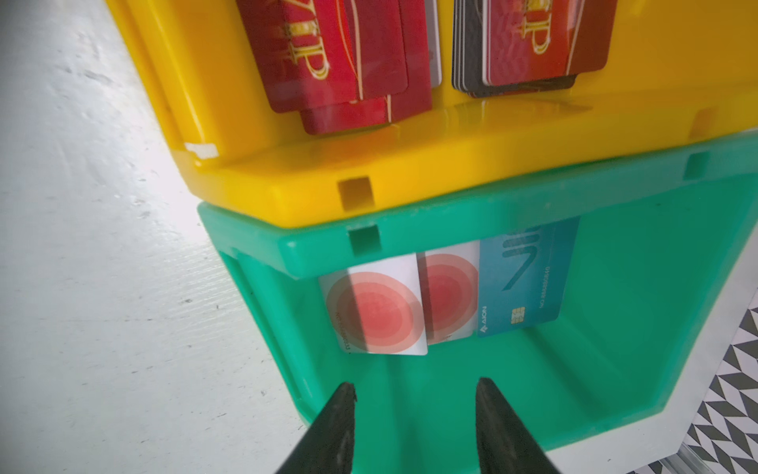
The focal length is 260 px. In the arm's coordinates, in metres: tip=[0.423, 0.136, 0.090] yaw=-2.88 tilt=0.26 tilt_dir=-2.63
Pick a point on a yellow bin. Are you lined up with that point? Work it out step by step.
Yellow bin: at (672, 93)
Spot straight below the gripper: (371, 311)
Offset right in the picture: about 0.088 m
Offset up in the picture: about 0.093 m
Picture right, in the arm's axes = (cos(yaw), sin(yaw)) = (cos(-2.88), sin(-2.88)) = (-0.966, -0.259)
Picture up, in the arm's axes = (-sin(yaw), cos(yaw)) = (0.259, -0.966)
Move = offset right * picture right + offset up * picture up = 0.088 * (-0.966, -0.259) + 0.093 * (0.259, -0.966) = (-0.061, -0.113) m
New position = tip + move = (0.423, 0.136) + (-0.061, -0.113) = (0.362, 0.023) m
Length of the move = sqrt((-0.061)^2 + (-0.113)^2) = 0.128 m
Lined up (within 0.02 m)? 0.128 >= 0.02, so no
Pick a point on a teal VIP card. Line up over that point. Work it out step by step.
Teal VIP card: at (525, 260)
Spot straight below the gripper: (371, 311)
Offset right in the picture: about 0.083 m
Offset up in the picture: about 0.021 m
Picture right, in the arm's axes = (cos(yaw), sin(yaw)) = (cos(-2.88), sin(-2.88)) = (-0.966, -0.259)
Picture up, in the arm's axes = (-sin(yaw), cos(yaw)) = (0.259, -0.966)
Move = offset right * picture right + offset up * picture up = 0.083 * (-0.966, -0.259) + 0.021 * (0.259, -0.966) = (-0.075, -0.042) m
New position = tip + move = (0.423, 0.136) + (-0.075, -0.042) = (0.348, 0.094) m
Length of the move = sqrt((-0.075)^2 + (-0.042)^2) = 0.086 m
Lined up before moving (within 0.02 m)? 0.086 >= 0.02, so no
